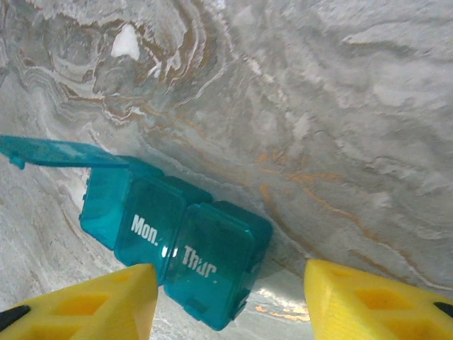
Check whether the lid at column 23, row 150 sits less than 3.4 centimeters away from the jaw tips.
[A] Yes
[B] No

B

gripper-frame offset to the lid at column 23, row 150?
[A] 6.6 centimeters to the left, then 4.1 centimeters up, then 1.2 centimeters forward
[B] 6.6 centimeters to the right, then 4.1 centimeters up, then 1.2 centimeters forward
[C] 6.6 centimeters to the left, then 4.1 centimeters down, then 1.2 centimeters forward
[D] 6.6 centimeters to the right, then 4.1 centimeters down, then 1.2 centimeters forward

A

